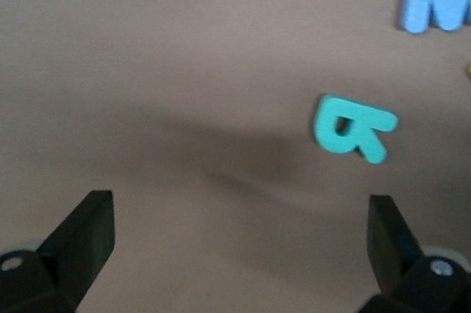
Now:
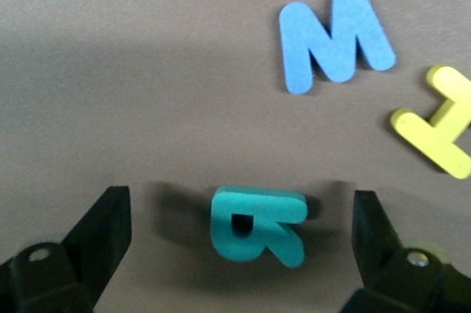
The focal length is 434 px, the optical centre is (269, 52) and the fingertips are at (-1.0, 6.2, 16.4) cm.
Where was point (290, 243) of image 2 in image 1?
[377, 145]
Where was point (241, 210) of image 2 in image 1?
[344, 114]
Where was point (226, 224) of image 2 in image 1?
[329, 122]
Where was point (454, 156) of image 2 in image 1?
out of view
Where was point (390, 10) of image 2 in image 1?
out of view
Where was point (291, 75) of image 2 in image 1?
[411, 17]
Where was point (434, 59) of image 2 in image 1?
out of view
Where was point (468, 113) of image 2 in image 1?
out of view
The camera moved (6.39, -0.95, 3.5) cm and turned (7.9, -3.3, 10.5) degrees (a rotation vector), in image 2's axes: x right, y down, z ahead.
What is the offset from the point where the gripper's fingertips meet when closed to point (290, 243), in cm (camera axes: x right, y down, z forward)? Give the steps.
Match in image 1: (377, 145)
Lens distortion: small
With the camera's turn undone = (377, 145) rotated by (-7.9, 3.3, -10.5) degrees = (430, 187)
Disparity in x = 430 - 290 = 140 px
Pixels from centre = 430 - 269 = 161 px
Depth = (focal length * move right - pixels from centre * move ahead) / disparity = (434 * 6.39 - 161 * 3.5) / 140 = (2773.26 - 563.5) / 140 = 2209.76 / 140 = 15.8 cm
Right of the camera = (x - centre x) * depth / focal length = (290 - 269) * 15.8 / 434 = 0.8 cm
Down from the camera = (y - centre y) * depth / focal length = (243 - 52) * 15.8 / 434 = 7.0 cm
Offset = (right, down, depth) - fingertips = (0.8, 7.0, 15.8) - (-1.0, 6.2, 16.4) = (1.8, 0.8, -0.6) cm
If I closed now, would that point be between the fingertips? yes
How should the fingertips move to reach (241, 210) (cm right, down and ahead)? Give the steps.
Match in image 1: (344, 114)
Lens distortion: small
With the camera's turn undone = (344, 114) rotated by (-7.9, 3.3, -10.5) degrees = (389, 160)
Disparity in x = 389 - 241 = 148 px
Pixels from centre = 389 - 269 = 120 px
Depth = (focal length * move right - pixels from centre * move ahead) / disparity = (434 * 6.39 - 120 * 3.5) / 148 = (2773.26 - 420) / 148 = 2353.26 / 148 = 15.9 cm
Right of the camera = (x - centre x) * depth / focal length = (241 - 269) * 15.9 / 434 = -1.0 cm
Down from the camera = (y - centre y) * depth / focal length = (210 - 52) * 15.9 / 434 = 5.8 cm
Offset = (right, down, depth) - fingertips = (-1.0, 5.8, 15.9) - (-1.0, 6.2, 16.4) = (0.0, -0.4, -0.5) cm
If I closed now, would that point be between the fingertips? yes
